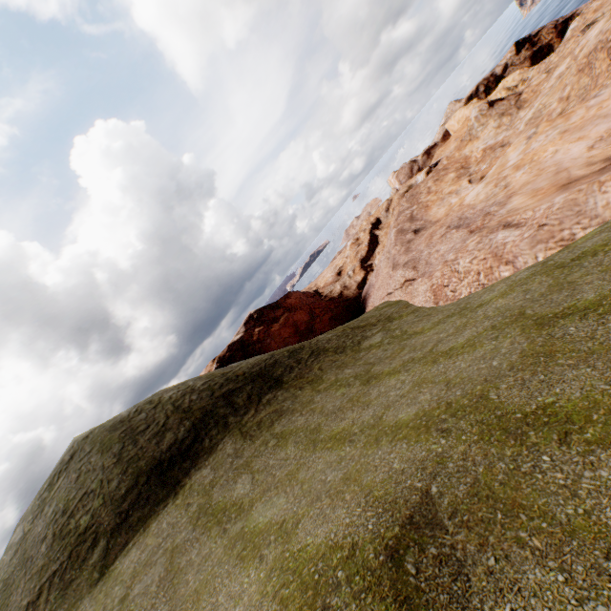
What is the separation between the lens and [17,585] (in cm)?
1167

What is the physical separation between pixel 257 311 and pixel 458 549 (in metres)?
30.8

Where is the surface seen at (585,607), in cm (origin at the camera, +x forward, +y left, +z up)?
(249, -229, -247)

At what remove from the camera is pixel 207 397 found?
16.1 meters

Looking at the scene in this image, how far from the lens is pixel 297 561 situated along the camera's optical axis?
474 cm

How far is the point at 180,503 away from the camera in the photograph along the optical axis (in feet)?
36.2

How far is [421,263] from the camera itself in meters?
19.5

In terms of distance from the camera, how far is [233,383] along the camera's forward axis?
16.7 metres

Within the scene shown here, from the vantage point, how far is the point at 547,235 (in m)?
10.4

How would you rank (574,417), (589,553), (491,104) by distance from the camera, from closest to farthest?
(589,553) < (574,417) < (491,104)

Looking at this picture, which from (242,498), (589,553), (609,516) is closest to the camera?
(589,553)

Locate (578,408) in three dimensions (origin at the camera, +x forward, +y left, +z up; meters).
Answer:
(4.23, -3.77, -1.42)

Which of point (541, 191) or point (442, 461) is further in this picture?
point (541, 191)

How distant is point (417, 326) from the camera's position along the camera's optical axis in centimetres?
1362

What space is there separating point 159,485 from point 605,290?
610 inches

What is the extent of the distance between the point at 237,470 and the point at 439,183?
32.9 m

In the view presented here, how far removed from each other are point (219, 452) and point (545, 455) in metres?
11.7

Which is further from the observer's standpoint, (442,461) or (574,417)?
(442,461)

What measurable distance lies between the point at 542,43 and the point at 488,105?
48639 millimetres

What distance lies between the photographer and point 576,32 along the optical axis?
3181 cm

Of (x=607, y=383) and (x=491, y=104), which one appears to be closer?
(x=607, y=383)

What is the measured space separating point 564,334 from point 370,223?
51.0 meters

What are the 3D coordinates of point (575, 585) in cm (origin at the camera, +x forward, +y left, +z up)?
(266, -234, -244)
